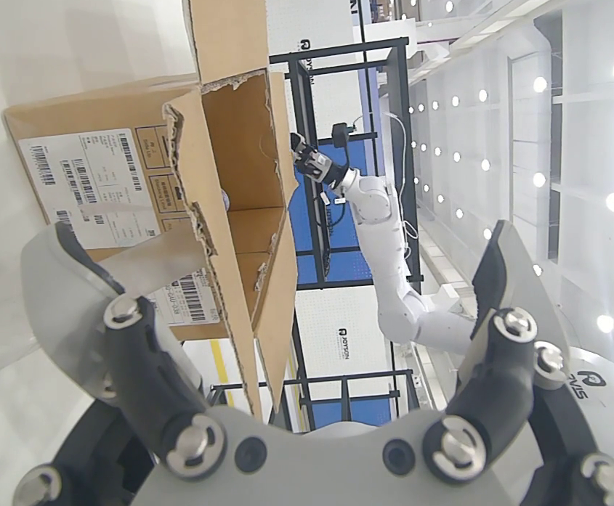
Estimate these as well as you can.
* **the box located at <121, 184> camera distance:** 27.7 cm
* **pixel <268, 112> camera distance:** 51.6 cm
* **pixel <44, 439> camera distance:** 29.2 cm
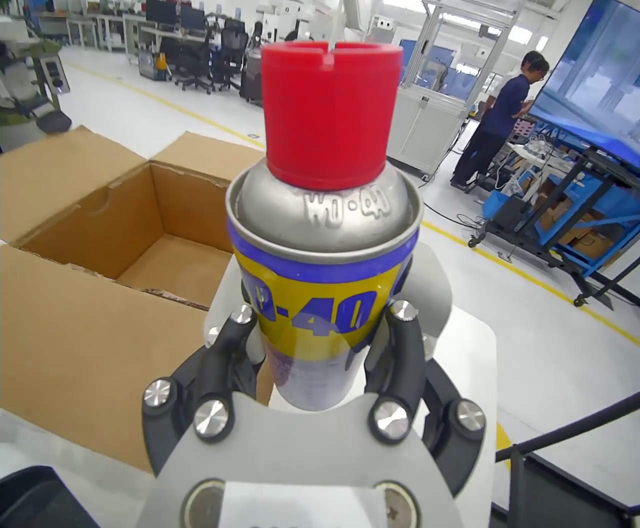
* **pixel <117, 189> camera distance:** 33.5 cm
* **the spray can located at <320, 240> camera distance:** 6.3 cm
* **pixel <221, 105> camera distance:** 340.6 cm
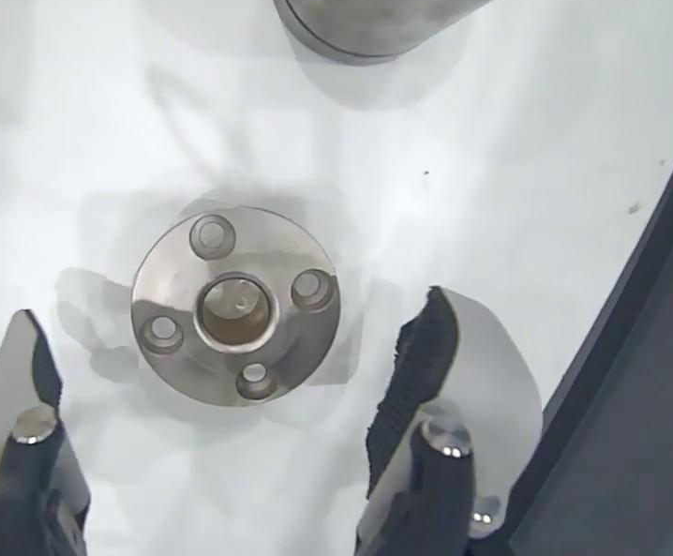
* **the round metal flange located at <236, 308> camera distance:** 10.8 cm
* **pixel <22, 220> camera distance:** 11.6 cm
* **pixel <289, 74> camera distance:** 12.8 cm
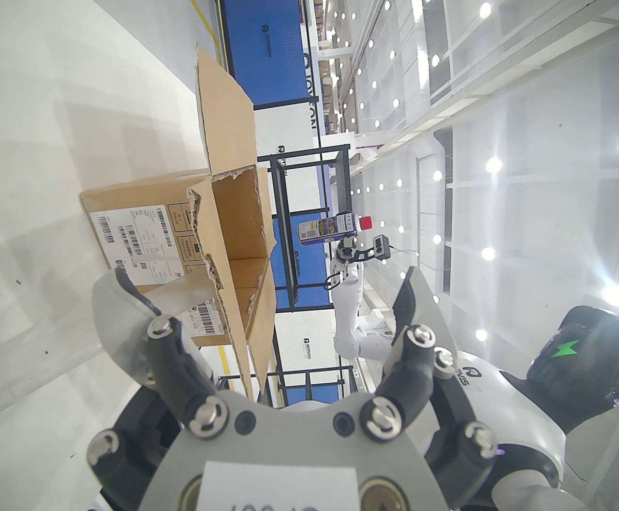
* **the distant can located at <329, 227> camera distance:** 60.3 cm
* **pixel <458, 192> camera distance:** 451.1 cm
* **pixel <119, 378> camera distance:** 28.4 cm
